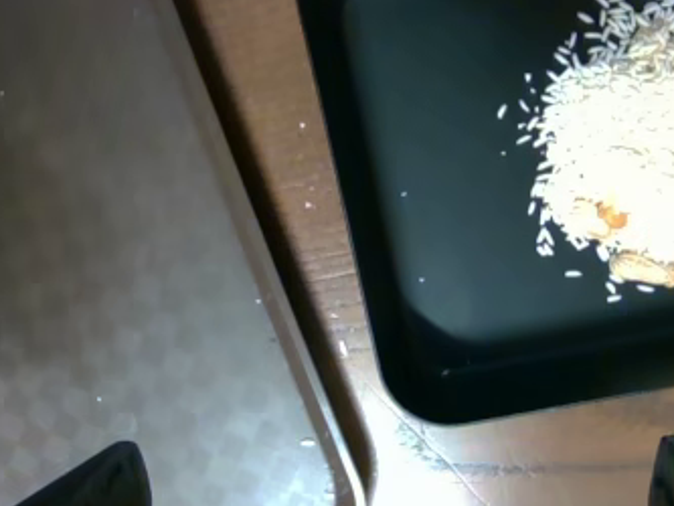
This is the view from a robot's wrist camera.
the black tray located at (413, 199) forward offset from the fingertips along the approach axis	7.4 in
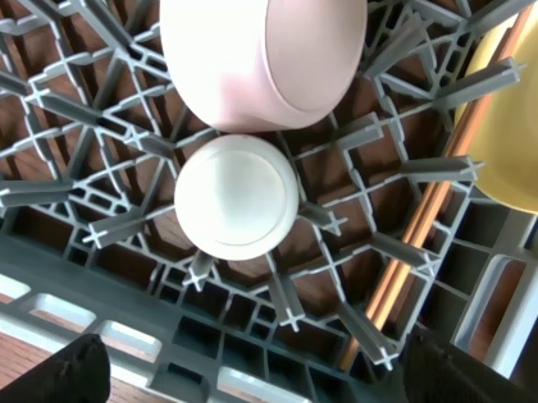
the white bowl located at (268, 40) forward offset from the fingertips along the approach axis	4.8 in
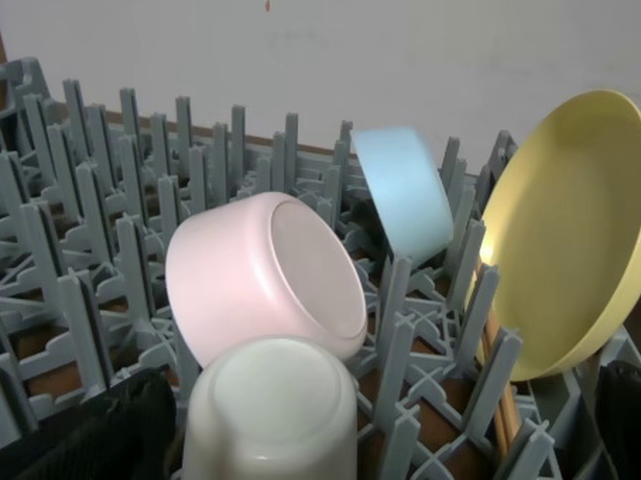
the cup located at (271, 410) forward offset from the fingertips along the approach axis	1.6 in
